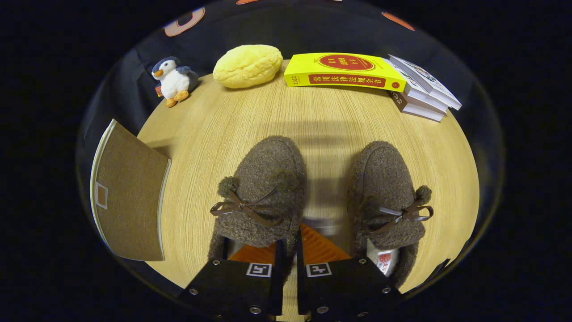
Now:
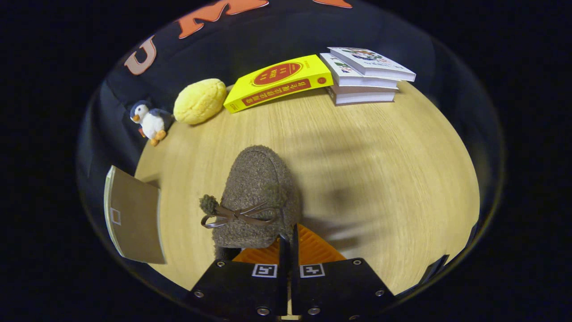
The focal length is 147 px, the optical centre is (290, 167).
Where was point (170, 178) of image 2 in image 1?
[188, 147]
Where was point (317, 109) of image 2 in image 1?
[386, 110]
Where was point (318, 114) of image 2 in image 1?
[388, 115]
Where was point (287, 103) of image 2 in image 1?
[355, 94]
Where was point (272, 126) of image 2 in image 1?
[344, 112]
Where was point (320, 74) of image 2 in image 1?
[396, 79]
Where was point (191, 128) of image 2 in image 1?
[229, 92]
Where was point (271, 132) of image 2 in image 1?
[344, 117]
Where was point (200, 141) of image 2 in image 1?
[243, 107]
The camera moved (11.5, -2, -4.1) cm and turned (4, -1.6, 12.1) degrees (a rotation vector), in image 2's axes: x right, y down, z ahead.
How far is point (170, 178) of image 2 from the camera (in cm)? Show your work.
Match in image 1: (188, 147)
Lens distortion: too large to triangulate
Estimated depth: about 28.8 cm
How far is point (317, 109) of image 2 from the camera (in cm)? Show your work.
Match in image 1: (386, 110)
Lens distortion: too large to triangulate
Estimated depth: about 27.3 cm
